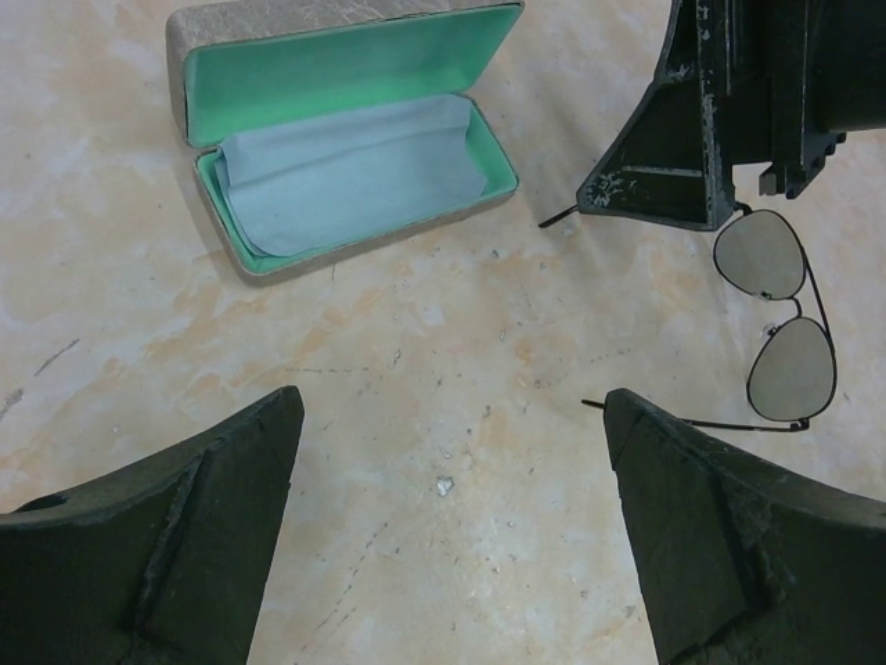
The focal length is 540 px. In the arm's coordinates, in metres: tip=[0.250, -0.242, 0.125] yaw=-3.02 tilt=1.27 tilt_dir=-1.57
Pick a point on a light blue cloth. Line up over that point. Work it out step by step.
Light blue cloth: pixel (330, 180)
Going straight down, the gripper lands at: (368, 459)
Offset right in the picture ≈ -0.032 m
Offset up in the picture ≈ 0.134 m
Picture right, in the arm's axes = (cos(yaw), sin(yaw)) = (cos(-3.02), sin(-3.02)) = (-0.993, -0.121)
Picture up, in the arm's axes = (-sin(yaw), cos(yaw)) = (0.121, -0.993)
Move = offset right × picture right + offset up × picture up = -0.032 × (-0.993, -0.121) + 0.134 × (0.121, -0.993) = (0.048, -0.129) m
Target = tip + move = (0.250, -0.242) + (0.048, -0.129) = (0.298, -0.371) m
Length of the move = √(0.048² + (-0.129)²) = 0.138 m
Lined up to begin with (within 0.02 m)? 0.138 ≥ 0.02, so no
